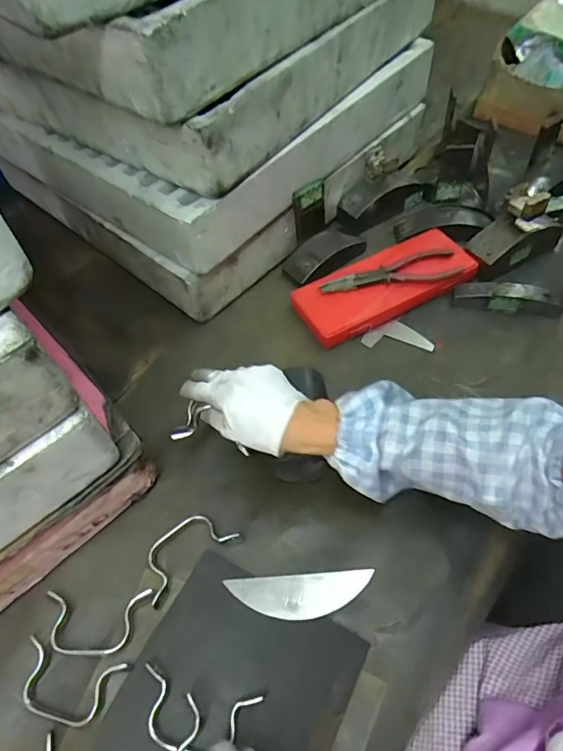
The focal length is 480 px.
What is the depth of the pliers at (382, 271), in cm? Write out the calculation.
Edge pixels: (323, 293), (461, 268)
Real span across the view ≈ 18.9 cm
Apparent span = sqrt((461 - 323)^2 + (293 - 268)^2) = 140 px
Distance = focal length * real span / apparent span = 480 * 18.9 / 140 = 64.8 cm
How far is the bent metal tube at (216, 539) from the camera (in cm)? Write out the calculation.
Edge pixels: (152, 607), (239, 533)
Real span across the view ≈ 11.7 cm
Apparent span = sqrt((239 - 152)^2 + (607 - 533)^2) = 114 px
Distance = focal length * real span / apparent span = 480 * 11.7 / 114 = 49.3 cm
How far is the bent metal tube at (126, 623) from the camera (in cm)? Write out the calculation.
Edge pixels: (46, 596), (153, 594)
Real span across the view ≈ 10.0 cm
Apparent span = sqrt((153 - 46)^2 + (596 - 594)^2) = 107 px
Distance = focal length * real span / apparent span = 480 * 10.0 / 107 = 44.9 cm
